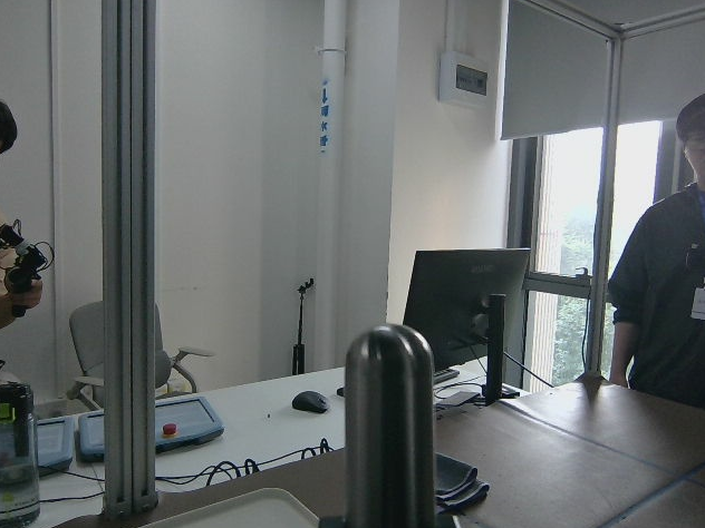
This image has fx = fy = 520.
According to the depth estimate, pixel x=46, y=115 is 2.3 m from the camera.
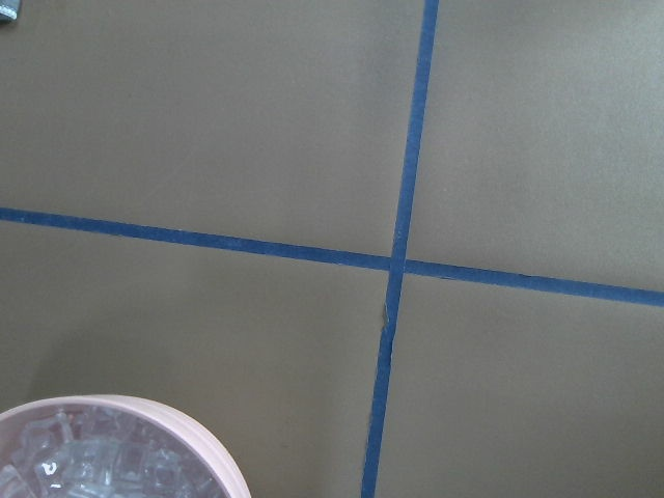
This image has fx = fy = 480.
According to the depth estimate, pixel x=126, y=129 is 0.4 m from the camera.
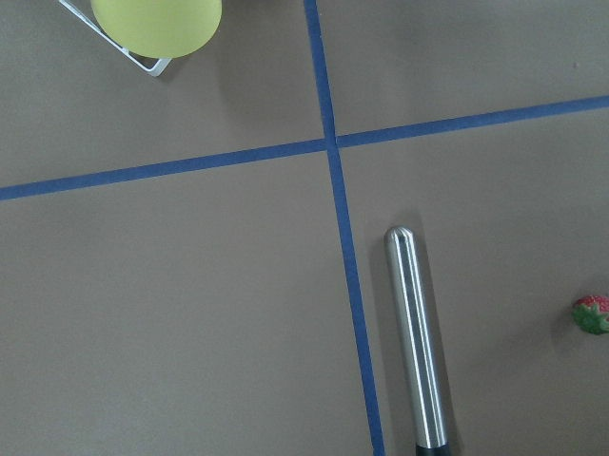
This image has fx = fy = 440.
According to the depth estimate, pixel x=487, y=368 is 0.4 m from the camera.
